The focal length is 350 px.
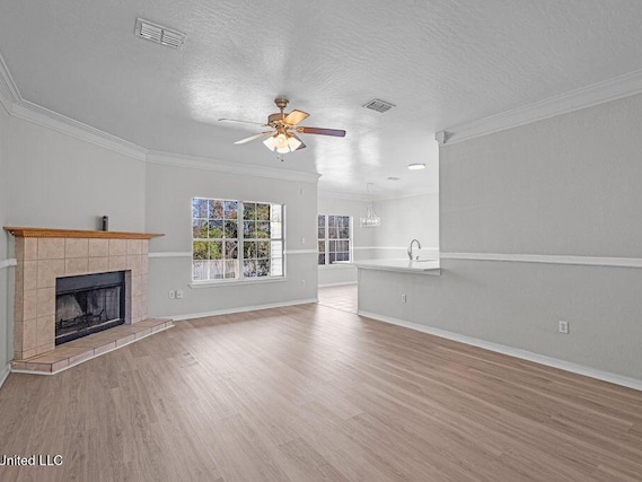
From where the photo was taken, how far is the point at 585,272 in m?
3.28

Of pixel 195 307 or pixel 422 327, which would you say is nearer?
pixel 422 327

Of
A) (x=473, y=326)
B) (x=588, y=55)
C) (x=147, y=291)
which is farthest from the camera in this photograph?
(x=147, y=291)

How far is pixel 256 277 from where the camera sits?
6.50 m

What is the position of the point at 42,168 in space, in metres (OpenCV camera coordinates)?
(-3.03, -0.78, 3.79)

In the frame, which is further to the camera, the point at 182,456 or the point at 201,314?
the point at 201,314

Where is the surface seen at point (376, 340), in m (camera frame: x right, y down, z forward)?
(0.71, 1.27, 4.43)

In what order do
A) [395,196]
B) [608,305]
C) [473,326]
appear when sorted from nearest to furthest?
[608,305], [473,326], [395,196]

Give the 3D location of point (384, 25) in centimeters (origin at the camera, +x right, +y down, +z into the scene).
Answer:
(41, -141, 227)

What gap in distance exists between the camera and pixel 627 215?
119 inches

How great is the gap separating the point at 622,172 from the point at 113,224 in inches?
228

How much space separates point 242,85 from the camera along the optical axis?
3090 millimetres

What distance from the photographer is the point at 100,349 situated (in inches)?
154

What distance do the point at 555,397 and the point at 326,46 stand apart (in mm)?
3245

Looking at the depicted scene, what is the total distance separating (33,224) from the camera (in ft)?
12.2

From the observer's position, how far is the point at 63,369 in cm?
342

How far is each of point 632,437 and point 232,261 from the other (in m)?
5.46

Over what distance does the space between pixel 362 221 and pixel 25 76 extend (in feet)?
22.2

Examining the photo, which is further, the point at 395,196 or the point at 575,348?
the point at 395,196

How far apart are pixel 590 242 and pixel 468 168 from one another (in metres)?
1.55

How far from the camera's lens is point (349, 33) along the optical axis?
2.35 metres

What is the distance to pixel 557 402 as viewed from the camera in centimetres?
270

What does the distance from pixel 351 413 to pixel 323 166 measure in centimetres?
469
